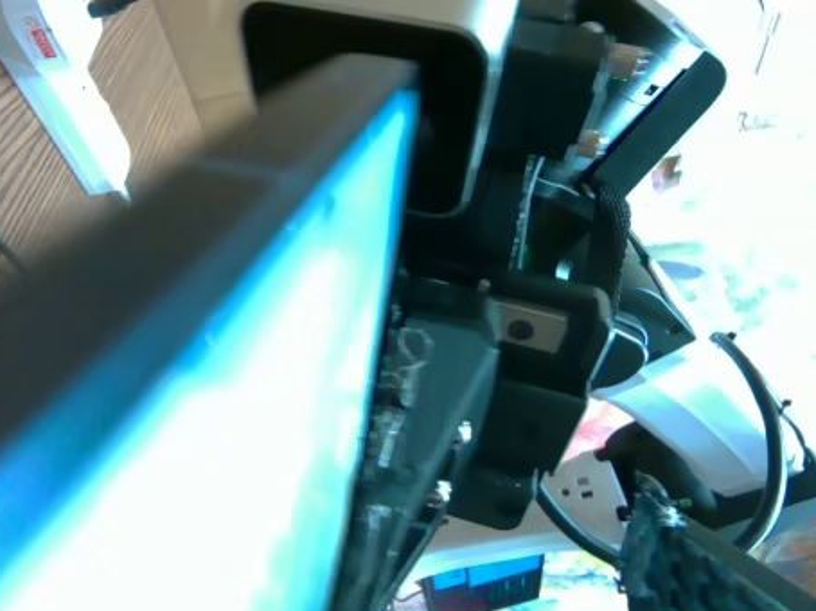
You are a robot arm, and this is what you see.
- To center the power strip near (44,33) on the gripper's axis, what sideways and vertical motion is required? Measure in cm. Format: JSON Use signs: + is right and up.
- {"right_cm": -18.2, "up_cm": 7.6}
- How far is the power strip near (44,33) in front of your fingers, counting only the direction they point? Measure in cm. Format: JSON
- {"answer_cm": 31.3}
